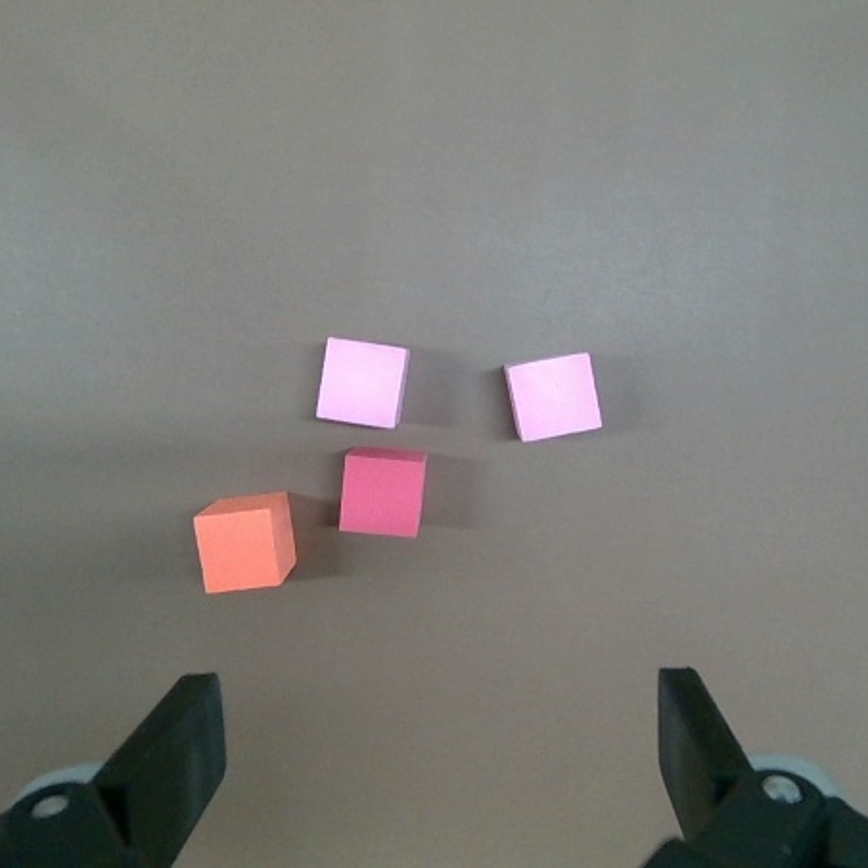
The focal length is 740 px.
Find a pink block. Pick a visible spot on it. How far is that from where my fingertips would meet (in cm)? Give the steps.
Where the fingertips would meet: at (442, 681), depth ≈ 16.4 cm
Pink block: at (382, 479), depth ≈ 56.9 cm
Forward = object depth - fingertip depth = 56.9 - 16.4 = 40.5 cm
Right of the fingertips ≈ -7.3 cm
Down from the fingertips ≈ -0.7 cm
Total distance = sqrt(forward^2 + right^2 + down^2) = sqrt(40.5^2 + (-7.3)^2 + (-0.7)^2) = 41.2 cm
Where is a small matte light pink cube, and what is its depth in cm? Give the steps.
Position in the image: (552, 393)
Opposite edges: (511, 405), (594, 390)
Apparent size = sqrt((594 - 511)^2 + (405 - 390)^2) = 84 px
Real size ≈ 6.4 cm
Depth = focal length * real size / apparent size = 740 * 6.4 / 84 = 56.4 cm
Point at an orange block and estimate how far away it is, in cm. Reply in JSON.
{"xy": [246, 533], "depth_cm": 56.7}
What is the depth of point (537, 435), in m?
0.568
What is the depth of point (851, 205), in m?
0.615
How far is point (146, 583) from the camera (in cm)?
63.5
